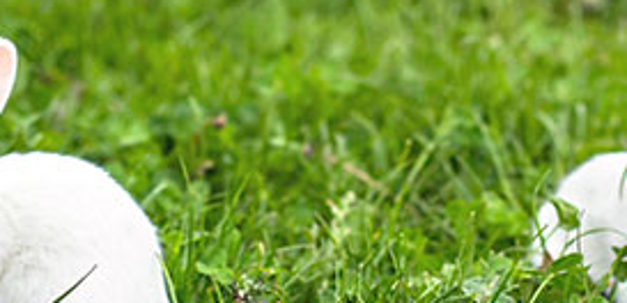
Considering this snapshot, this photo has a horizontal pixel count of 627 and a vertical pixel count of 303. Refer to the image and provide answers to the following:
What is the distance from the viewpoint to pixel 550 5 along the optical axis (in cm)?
529

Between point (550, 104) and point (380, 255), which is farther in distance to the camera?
point (550, 104)

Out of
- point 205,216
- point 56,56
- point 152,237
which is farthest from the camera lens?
point 56,56

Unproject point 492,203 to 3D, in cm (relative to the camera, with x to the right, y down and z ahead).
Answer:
(46, 13, 361)

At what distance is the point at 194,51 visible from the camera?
4443mm

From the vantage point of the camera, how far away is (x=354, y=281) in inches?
126

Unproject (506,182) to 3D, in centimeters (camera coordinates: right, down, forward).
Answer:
(52, 8, 379)

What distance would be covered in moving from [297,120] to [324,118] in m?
0.08

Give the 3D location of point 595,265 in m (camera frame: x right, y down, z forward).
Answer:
(0.68, 0.28, 3.38)

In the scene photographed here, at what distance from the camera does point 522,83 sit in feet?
13.8

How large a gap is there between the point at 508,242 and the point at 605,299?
60 cm

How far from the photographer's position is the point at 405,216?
372 cm

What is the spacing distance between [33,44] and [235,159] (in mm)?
956

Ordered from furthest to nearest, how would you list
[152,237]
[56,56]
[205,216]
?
1. [56,56]
2. [205,216]
3. [152,237]

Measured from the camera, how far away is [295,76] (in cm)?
408

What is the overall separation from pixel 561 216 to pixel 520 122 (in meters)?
0.90

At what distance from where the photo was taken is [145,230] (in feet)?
9.75

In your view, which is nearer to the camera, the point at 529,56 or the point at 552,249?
the point at 552,249

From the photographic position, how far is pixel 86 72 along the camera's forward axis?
4.36 meters

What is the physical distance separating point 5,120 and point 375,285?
1261 mm

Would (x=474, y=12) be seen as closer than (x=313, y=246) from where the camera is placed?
No

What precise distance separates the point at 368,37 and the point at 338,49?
0.60 feet

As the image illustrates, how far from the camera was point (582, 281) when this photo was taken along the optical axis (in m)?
3.14
